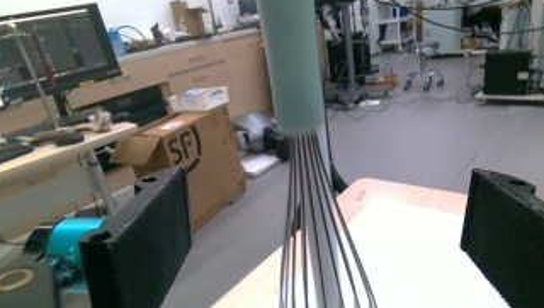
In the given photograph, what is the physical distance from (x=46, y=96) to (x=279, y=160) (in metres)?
1.390

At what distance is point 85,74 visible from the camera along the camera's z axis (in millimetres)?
1685

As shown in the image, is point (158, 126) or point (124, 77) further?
point (124, 77)

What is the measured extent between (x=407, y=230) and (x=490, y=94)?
109.43 inches

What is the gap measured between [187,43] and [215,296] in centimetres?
197.9

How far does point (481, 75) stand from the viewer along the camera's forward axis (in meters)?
3.427

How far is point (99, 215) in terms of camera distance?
2.135 m

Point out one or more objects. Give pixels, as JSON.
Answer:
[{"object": "whisk", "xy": [313, 249]}]

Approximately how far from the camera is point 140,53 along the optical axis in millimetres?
2534

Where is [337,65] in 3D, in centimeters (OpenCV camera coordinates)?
(67.3, -90.1, 378.6)

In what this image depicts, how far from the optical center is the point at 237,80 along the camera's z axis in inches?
123.55

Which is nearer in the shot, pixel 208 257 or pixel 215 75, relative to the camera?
pixel 208 257

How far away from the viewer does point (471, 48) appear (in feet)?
14.160

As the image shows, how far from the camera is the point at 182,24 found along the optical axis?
3068mm

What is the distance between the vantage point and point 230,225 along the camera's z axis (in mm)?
1900

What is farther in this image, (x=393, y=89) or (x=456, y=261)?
(x=393, y=89)

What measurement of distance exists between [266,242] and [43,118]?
1365mm

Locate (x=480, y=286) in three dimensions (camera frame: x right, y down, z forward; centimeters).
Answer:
(25.8, 16.4, 43.4)
